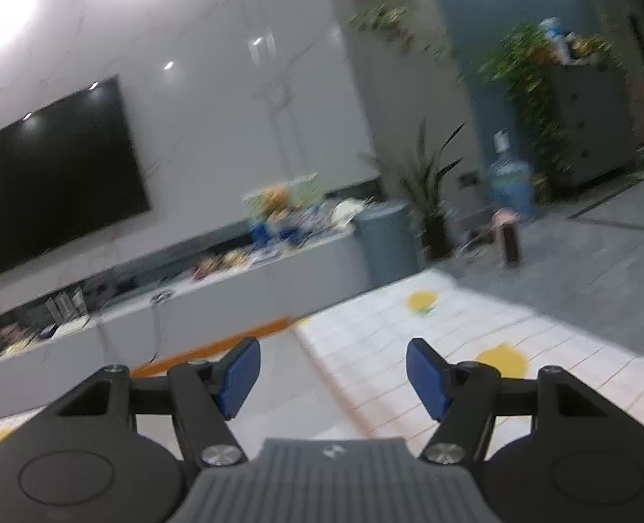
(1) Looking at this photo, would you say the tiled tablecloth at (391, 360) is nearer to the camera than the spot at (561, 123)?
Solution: yes
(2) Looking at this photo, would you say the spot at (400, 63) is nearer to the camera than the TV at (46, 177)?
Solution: no
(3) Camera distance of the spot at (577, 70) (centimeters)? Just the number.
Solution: 198
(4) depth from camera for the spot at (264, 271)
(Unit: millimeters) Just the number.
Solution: 1627
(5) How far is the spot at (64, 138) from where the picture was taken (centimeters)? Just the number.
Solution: 140
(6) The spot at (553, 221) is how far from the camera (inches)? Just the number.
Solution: 75
